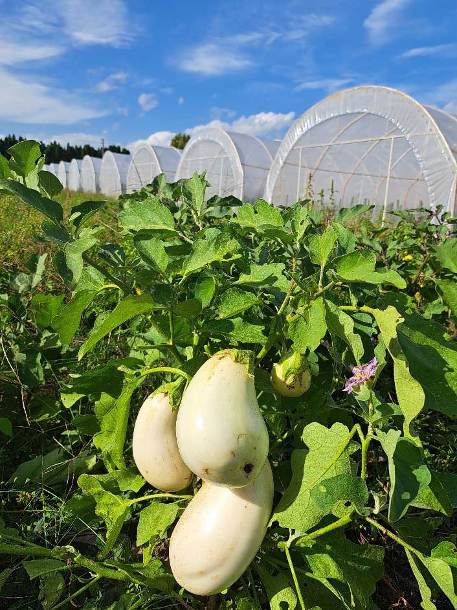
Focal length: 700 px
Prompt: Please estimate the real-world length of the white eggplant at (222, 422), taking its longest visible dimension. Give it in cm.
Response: I'd say 13.6 cm.

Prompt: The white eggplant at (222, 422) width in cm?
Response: Best guess: 8.8 cm.

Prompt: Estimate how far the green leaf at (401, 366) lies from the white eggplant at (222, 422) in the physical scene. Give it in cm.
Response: Somewhere around 18.4 cm.

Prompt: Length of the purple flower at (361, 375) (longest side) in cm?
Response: Approximately 4.8 cm.

